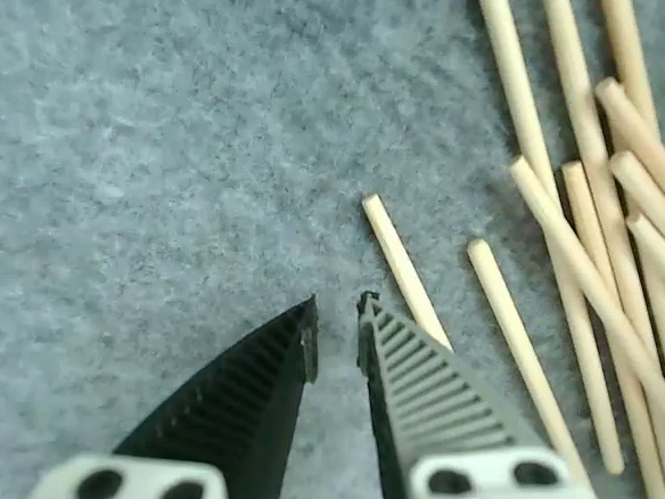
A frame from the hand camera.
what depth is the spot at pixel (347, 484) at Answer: 16.1cm
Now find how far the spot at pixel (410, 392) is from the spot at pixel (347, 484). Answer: 8.2cm
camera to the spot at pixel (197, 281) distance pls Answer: 13.5cm
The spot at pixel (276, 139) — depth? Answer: 12.3cm
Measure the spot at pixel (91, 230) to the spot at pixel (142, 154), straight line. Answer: 2.4cm
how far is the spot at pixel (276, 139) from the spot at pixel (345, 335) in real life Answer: 5.7cm
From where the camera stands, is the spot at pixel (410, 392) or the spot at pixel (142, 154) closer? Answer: The spot at pixel (410, 392)
